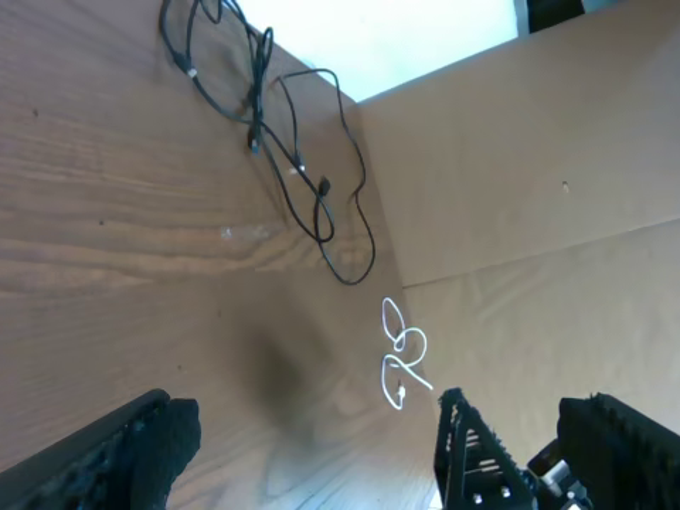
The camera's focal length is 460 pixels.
As seen in the photo, which lies farther from the camera: pixel (412, 149) or pixel (265, 21)? -> pixel (412, 149)
So is pixel (418, 386) further from the camera than 20 in, would you say? -> Yes
Need depth of the brown cardboard wall at (607, 170) from the camera. I need it in inches. -> 31.2
how far is it the brown cardboard wall at (607, 170) to pixel (412, 149)
I need it in inches. -> 14.6
How far away from the viewer does pixel (169, 143) sit (inches)? -> 17.8
Say the depth of pixel (224, 186). I need it in inches. -> 20.1
What's the camera's distance to pixel (21, 471) (inches)? -> 2.6
